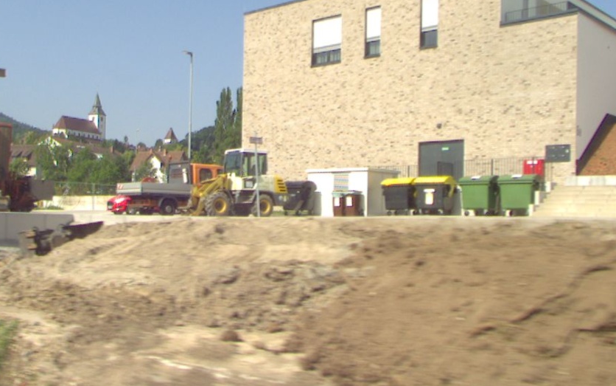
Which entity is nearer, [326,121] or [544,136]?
[544,136]

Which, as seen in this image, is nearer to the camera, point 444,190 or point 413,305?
point 413,305

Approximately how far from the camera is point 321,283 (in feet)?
25.7

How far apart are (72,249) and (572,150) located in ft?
82.9

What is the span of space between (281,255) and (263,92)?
32.9 metres

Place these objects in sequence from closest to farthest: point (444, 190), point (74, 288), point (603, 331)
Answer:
1. point (603, 331)
2. point (74, 288)
3. point (444, 190)

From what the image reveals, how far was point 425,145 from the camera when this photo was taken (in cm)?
3514

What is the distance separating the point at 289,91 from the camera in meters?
40.0

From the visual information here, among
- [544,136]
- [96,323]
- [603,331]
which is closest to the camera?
[603,331]

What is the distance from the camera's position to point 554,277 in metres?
6.19

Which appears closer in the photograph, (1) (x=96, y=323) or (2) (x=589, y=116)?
(1) (x=96, y=323)

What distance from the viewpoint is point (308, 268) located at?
8.08 meters

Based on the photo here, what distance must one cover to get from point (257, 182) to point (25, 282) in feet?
64.7

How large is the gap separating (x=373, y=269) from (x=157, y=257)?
295cm

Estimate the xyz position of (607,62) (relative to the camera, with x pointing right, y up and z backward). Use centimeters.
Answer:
(1281, 545, -3411)

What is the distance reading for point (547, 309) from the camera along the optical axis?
580 centimetres

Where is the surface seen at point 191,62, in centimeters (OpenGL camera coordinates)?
(-607, 651, -3707)

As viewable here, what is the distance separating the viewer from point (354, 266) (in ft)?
26.2

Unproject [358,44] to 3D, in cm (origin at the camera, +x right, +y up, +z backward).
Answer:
(242, 719, -3749)

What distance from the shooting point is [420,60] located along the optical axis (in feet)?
116

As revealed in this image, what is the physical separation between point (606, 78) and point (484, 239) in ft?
88.5

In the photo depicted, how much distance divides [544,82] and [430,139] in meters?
5.44

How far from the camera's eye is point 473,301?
630cm
